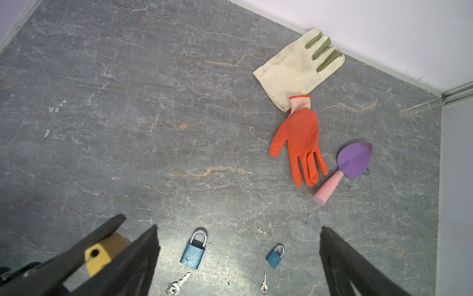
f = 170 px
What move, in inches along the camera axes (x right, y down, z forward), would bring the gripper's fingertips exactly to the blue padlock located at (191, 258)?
(-3.6, 6.3, 9.0)

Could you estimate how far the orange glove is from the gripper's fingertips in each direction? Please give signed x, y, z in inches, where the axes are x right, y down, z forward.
(5.6, -3.0, 11.9)

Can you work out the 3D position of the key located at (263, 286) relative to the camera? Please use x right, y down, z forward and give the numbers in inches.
(2.0, 11.0, 13.5)

